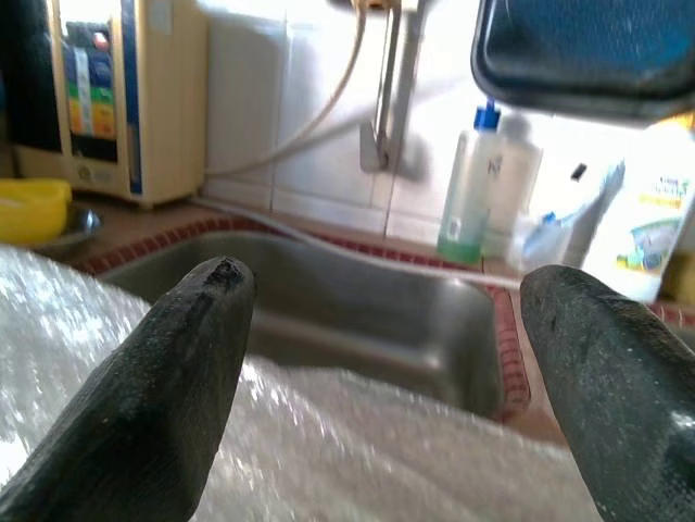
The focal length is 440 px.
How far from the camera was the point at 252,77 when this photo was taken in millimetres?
666

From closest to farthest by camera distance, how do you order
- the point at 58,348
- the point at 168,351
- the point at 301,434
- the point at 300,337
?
the point at 168,351 < the point at 301,434 < the point at 58,348 < the point at 300,337

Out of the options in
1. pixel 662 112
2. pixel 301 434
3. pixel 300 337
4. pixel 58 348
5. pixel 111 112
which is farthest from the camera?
pixel 300 337

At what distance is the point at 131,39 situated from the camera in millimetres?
515

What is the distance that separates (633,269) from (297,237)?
0.433 meters

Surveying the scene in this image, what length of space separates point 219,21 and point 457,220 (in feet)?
1.539

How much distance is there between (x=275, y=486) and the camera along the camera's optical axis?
0.614ft

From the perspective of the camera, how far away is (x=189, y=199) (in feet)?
2.236

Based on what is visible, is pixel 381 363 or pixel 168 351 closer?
pixel 168 351

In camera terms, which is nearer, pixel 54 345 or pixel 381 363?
pixel 54 345

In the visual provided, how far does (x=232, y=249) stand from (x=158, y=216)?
0.110 metres

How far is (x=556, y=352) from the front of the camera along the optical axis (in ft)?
0.283

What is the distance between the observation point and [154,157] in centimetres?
57.1

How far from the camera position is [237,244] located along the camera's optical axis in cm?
62.6

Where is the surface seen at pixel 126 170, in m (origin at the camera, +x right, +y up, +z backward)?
(-0.294, 0.109, -0.568)

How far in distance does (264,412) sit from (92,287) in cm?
16.9

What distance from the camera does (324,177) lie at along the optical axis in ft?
2.229

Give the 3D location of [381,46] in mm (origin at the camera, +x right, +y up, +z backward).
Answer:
(46, 292, -610)

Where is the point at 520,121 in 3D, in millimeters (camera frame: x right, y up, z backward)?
(234, 179, -587)

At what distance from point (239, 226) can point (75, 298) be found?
0.352m

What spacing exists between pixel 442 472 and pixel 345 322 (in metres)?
0.423

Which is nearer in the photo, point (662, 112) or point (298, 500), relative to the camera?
point (298, 500)

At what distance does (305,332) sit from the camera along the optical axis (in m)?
0.641
